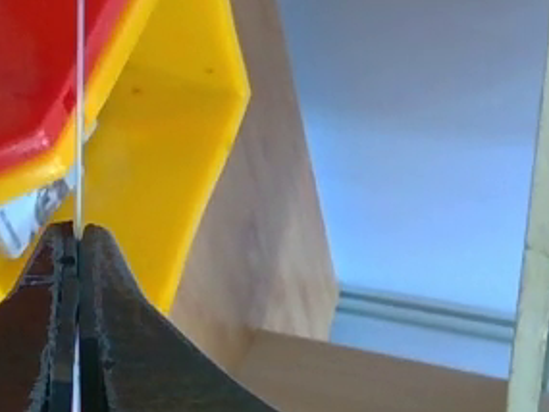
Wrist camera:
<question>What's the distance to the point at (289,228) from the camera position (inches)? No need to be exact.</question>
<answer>I'd estimate 32 in.</answer>
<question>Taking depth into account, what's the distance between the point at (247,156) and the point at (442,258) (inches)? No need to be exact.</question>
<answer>They're about 15 in apart.</answer>
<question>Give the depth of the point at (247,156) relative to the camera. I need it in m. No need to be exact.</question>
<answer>Around 0.67 m.</answer>
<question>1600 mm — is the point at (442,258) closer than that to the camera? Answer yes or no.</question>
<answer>yes</answer>
